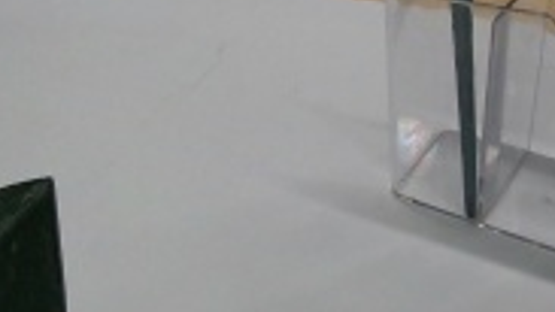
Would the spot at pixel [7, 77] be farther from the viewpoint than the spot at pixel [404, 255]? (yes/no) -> Yes.
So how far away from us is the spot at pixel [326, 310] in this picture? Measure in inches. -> 9.9 inches.
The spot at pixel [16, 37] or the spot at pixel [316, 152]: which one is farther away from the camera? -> The spot at pixel [16, 37].
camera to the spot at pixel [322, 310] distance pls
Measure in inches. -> 9.9 inches.
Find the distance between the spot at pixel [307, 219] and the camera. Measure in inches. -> 11.6 inches.
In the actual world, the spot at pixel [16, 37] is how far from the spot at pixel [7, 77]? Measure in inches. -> 2.4 inches.
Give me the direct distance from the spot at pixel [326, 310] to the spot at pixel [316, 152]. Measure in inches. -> 3.9 inches.
